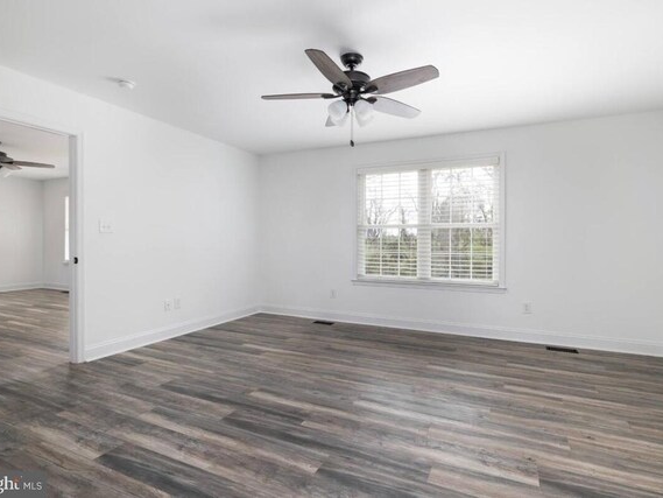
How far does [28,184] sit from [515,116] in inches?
394

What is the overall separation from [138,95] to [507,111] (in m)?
3.71

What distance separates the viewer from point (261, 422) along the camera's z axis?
2387mm

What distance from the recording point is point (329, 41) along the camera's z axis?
252 centimetres

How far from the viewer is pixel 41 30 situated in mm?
2445

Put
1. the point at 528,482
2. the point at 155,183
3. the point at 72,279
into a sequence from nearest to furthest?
the point at 528,482
the point at 72,279
the point at 155,183

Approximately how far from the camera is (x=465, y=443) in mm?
2130

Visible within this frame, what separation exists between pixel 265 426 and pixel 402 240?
328 centimetres

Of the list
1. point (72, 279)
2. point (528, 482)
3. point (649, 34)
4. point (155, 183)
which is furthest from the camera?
point (155, 183)

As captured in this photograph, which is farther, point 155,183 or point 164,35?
point 155,183

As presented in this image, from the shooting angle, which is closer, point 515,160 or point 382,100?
point 382,100

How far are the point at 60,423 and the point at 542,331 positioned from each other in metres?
4.56

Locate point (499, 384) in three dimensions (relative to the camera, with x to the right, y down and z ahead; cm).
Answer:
(139, 112, 301)

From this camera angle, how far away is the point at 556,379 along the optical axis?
10.2ft

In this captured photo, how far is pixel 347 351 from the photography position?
3927mm

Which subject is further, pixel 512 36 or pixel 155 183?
pixel 155 183

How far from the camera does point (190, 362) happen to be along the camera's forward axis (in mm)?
3585

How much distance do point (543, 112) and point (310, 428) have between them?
381cm

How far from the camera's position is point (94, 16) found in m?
2.27

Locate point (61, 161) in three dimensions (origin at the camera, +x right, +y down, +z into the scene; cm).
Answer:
(-500, -162, 690)

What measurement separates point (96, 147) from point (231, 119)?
1.38 m

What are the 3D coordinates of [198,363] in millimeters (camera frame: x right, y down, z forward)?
(-1272, 1096, 3554)

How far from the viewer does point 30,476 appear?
6.12 feet
